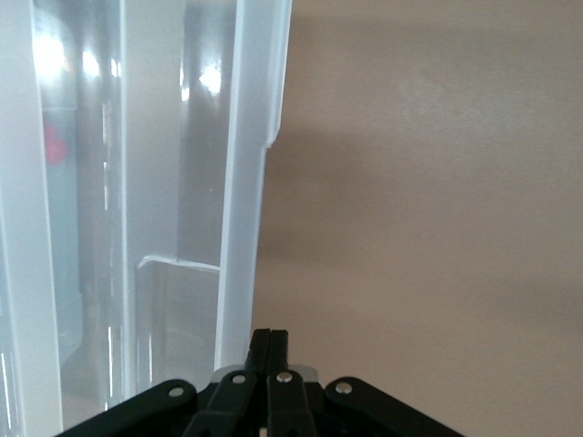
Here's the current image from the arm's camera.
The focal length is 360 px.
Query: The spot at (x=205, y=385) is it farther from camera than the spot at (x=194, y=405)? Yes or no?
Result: yes
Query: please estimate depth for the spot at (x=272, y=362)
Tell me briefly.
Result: 13.0 cm, roughly.
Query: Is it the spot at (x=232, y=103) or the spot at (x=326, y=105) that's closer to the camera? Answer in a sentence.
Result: It's the spot at (x=232, y=103).
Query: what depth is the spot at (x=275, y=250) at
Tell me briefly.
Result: Estimated at 32.7 cm.
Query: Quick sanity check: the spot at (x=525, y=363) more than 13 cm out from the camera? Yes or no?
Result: yes
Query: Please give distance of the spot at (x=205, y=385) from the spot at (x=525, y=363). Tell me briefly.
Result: Just about 27.8 cm.
